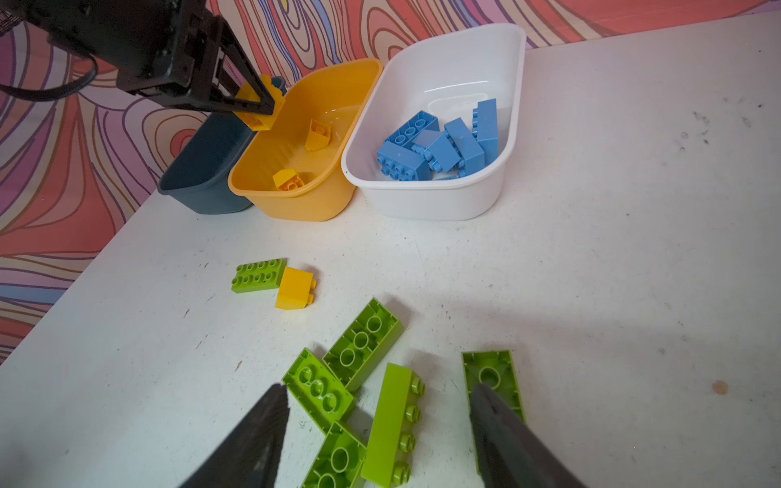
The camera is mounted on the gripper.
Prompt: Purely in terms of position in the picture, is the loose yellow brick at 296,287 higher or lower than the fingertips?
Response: higher

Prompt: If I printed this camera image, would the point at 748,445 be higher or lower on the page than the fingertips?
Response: lower

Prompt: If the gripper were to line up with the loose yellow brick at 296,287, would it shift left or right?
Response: left

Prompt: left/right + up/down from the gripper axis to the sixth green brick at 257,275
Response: 13.1 centimetres left, 8.5 centimetres down

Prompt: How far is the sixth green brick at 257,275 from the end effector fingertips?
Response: 25.7 centimetres

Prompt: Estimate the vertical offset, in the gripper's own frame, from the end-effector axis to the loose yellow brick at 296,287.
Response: 7.3 centimetres down

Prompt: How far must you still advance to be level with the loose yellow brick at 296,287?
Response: 16.5 centimetres

